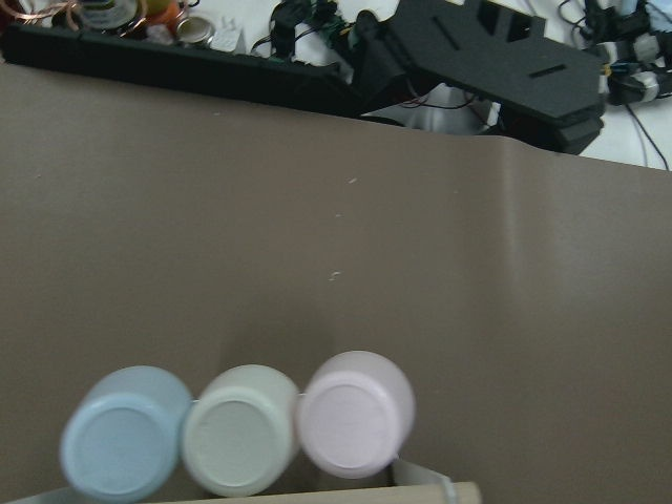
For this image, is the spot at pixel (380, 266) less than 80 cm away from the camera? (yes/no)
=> Yes
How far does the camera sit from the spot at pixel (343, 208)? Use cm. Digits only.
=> 49.5
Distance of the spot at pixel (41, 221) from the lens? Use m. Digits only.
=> 0.478
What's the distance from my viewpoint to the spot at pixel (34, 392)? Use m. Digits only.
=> 0.413
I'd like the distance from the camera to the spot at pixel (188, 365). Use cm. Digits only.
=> 42.6
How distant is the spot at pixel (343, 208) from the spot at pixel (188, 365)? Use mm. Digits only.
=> 210
